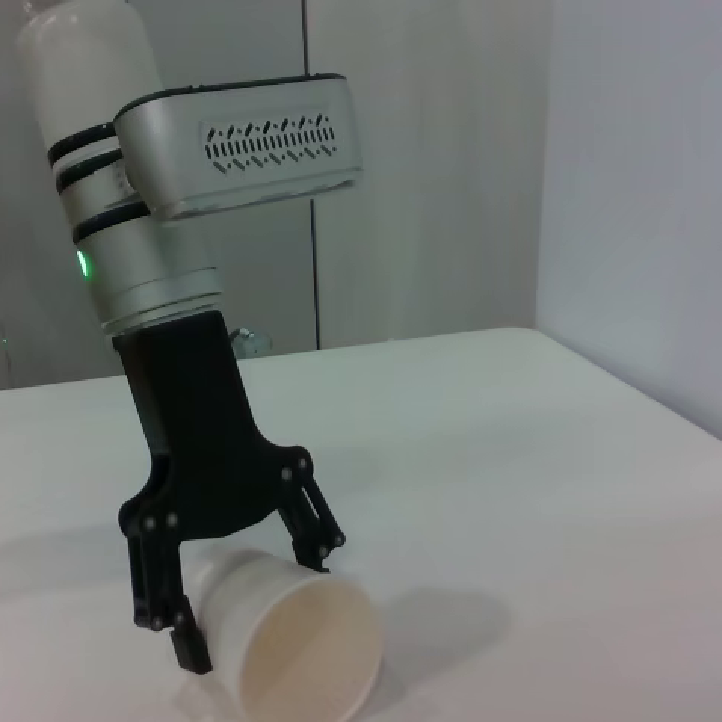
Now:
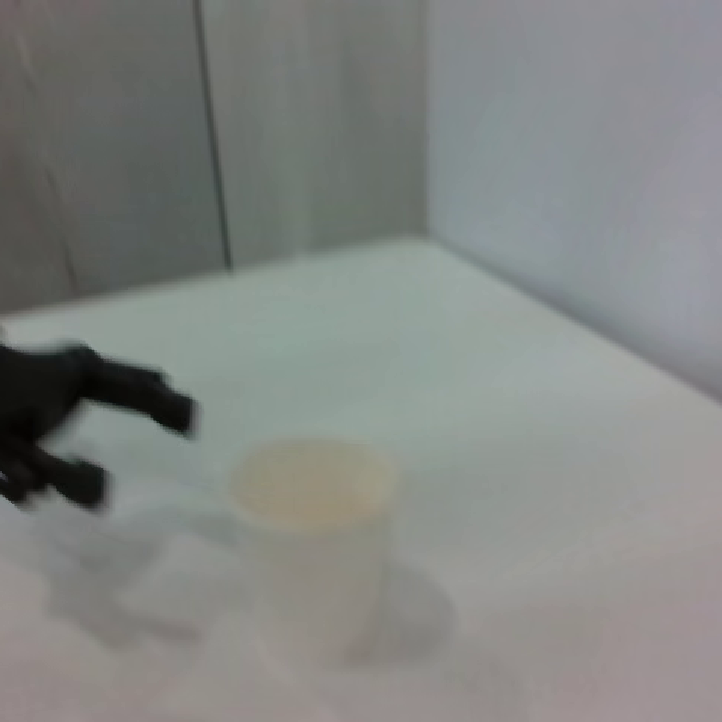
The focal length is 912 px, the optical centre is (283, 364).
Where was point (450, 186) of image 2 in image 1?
[560, 277]
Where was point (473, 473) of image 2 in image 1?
[579, 563]
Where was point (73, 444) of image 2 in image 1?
hidden
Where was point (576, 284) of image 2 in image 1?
[689, 383]
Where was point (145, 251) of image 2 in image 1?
[240, 324]
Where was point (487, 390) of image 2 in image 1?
[594, 481]
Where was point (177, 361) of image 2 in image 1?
[278, 425]
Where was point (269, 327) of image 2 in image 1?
[370, 400]
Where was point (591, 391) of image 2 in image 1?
[704, 492]
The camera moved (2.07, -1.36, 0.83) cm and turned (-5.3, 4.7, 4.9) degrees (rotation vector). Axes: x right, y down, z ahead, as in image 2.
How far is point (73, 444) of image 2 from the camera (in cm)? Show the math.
In image 1: hidden, so can't triangulate
Depth ≈ 61.9 cm
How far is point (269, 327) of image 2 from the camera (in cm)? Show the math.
In image 1: (370, 400)
Lens distortion: small
Corrected for the turn = (370, 400) rotated by (5.3, -4.7, -4.9) degrees = (294, 311)
Disparity in x = 294 − 269 = 25 px
Pixels from centre = 294 − 283 = 11 px
Depth = (focal length × move right − pixels from centre × move ahead) / disparity = (912 × 2.07 − 11 × 0.83) / 25 = (1887.84 − 9.13) / 25 = 1878.71 / 25 = 75.1 cm
